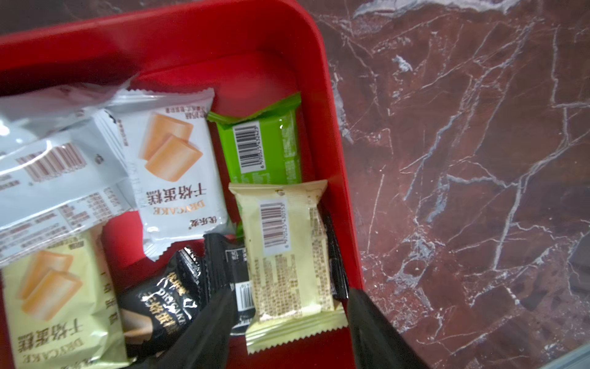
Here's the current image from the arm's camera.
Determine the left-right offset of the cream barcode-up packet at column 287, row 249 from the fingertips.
left 0.2 cm
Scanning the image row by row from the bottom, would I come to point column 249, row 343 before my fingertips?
yes
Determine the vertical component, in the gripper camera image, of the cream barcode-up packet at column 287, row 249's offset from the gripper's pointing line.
up 1.0 cm
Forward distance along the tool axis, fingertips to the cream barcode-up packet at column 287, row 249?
around 1.9 cm
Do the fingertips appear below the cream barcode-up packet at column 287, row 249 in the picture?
yes
